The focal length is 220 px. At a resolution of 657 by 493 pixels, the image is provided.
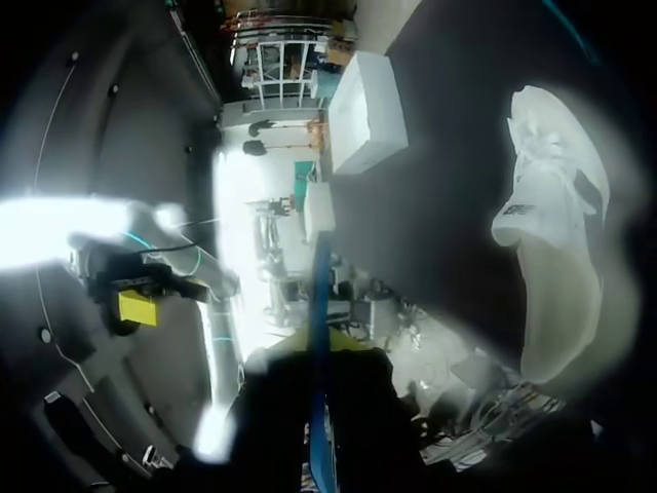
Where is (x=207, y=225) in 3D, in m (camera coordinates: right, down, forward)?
(-2.421, -0.506, 4.148)

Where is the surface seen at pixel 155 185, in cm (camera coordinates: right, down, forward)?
(-244.7, -94.0, 239.9)

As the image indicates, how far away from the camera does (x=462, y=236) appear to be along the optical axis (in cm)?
31.7

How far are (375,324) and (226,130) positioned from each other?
4965 millimetres

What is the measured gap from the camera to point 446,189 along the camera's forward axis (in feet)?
1.123

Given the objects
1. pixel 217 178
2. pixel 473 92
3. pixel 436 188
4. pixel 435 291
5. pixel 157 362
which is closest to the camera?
pixel 473 92

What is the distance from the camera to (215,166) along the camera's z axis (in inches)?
161.88

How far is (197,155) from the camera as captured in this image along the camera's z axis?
11.578ft

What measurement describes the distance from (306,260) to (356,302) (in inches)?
90.82

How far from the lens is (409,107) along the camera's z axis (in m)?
0.393

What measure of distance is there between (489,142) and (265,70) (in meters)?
4.319

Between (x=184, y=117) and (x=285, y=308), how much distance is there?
364.9cm

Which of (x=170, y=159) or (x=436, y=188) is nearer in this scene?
(x=436, y=188)

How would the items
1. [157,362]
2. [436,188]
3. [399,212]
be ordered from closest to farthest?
1. [436,188]
2. [399,212]
3. [157,362]

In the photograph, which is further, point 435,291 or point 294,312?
point 294,312

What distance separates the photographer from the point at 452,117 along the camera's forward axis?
0.278 m

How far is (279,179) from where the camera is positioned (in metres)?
4.466

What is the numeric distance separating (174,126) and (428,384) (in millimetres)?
4770

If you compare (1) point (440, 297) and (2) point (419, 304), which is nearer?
(1) point (440, 297)

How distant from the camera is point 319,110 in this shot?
4.510 m

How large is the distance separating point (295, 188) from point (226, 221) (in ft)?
9.444

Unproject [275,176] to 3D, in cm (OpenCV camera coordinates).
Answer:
(-100.2, -158.4, 444.9)

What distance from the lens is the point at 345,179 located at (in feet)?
3.221
